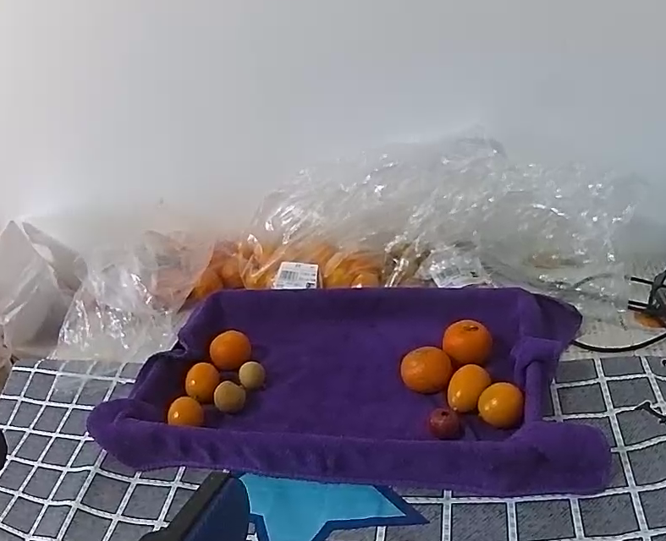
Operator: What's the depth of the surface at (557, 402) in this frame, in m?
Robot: 0.378 metres
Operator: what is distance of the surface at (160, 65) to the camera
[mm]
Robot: 644 millimetres
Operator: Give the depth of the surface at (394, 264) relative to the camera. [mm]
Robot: 569 millimetres
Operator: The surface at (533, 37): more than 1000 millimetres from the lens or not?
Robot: No
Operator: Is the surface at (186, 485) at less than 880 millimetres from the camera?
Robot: Yes
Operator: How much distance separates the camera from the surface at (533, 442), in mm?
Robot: 301 millimetres
